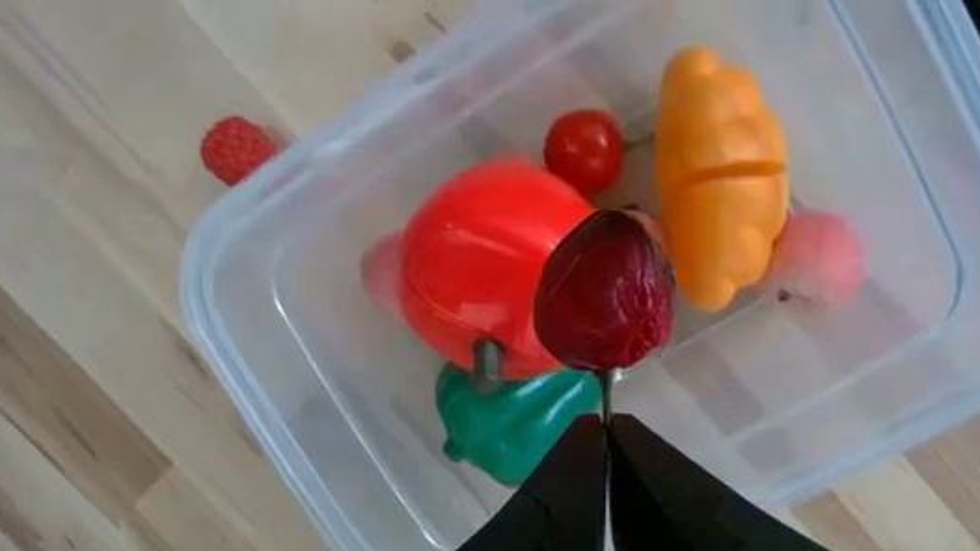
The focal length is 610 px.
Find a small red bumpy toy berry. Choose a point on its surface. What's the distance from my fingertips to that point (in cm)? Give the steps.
Where the fingertips would meet: pixel (613, 439), depth ≈ 10.9 cm
Small red bumpy toy berry: pixel (237, 147), depth ≈ 20.2 cm
Ahead = object depth - fingertip depth = 20.2 - 10.9 = 9.3 cm
Right of the fingertips ≈ -11.7 cm
Down from the fingertips ≈ -8.2 cm
Straight-line distance = √(ahead² + right² + down²) = √(9.3² + (-11.7)² + (-8.2)²) = 17.0 cm
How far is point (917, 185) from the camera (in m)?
0.198
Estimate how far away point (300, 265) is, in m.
0.227
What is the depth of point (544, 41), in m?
0.203
